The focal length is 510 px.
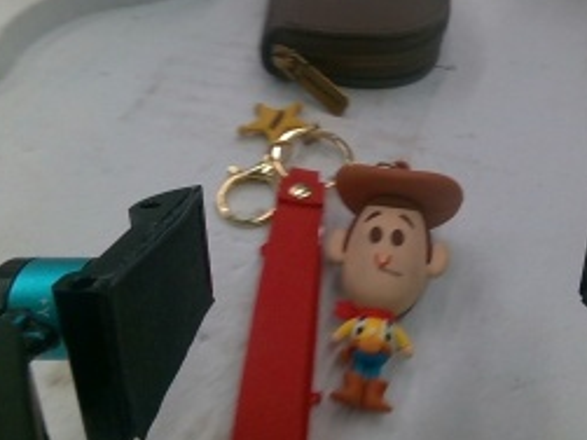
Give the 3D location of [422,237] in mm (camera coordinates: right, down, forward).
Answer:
(38, 5, 146)

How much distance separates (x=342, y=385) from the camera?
0.14 metres

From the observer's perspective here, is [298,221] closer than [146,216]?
No

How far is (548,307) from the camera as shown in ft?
0.50

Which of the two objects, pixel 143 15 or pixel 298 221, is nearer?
pixel 298 221

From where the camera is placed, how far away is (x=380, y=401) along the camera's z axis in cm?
13.4

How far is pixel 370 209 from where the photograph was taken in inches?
5.98

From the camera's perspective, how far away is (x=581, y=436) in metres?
0.13

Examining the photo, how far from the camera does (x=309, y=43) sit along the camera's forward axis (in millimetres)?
213

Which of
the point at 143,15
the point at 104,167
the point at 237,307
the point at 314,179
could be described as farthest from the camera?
the point at 143,15

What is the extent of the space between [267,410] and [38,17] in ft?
0.76

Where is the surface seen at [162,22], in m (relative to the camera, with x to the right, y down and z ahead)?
(-0.067, -0.103, 0.271)

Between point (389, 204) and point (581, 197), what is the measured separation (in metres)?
0.08

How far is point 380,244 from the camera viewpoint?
0.14m

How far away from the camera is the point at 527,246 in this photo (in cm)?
16.7

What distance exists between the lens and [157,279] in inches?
3.39

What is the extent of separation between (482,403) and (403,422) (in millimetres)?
23

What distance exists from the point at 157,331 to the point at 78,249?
0.11m

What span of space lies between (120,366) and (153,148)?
14.6 cm

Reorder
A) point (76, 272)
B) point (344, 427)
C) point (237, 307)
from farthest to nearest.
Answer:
point (237, 307) → point (344, 427) → point (76, 272)

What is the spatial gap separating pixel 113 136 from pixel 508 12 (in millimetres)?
211

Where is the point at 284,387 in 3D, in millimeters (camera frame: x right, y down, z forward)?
(-2, 42, 129)

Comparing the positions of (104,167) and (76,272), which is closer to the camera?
(76,272)
